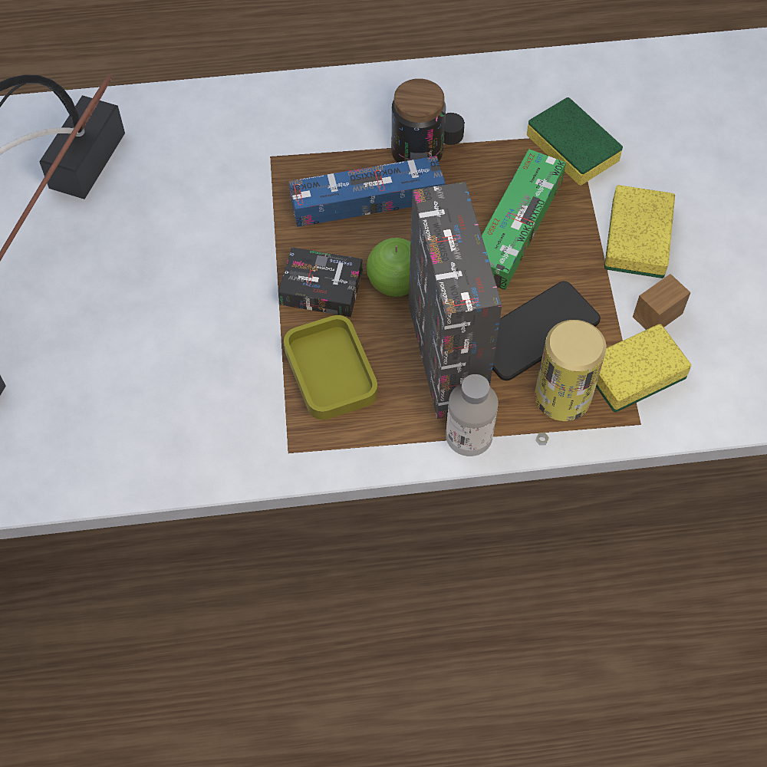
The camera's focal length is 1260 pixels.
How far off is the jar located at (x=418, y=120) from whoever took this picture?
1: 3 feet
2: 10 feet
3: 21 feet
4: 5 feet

4: 5 feet

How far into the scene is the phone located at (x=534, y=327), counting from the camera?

5 feet

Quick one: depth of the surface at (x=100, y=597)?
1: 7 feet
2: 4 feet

1: 7 feet

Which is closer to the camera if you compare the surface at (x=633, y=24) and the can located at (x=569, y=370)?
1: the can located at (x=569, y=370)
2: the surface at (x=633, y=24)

1: the can located at (x=569, y=370)

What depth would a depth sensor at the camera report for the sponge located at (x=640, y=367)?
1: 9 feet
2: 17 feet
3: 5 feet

3: 5 feet

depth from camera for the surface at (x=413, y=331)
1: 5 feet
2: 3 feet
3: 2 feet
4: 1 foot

1: 5 feet

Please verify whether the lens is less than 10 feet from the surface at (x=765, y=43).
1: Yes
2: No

1: Yes

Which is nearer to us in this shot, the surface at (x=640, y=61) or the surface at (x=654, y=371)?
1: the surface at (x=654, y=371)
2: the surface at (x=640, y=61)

1: the surface at (x=654, y=371)

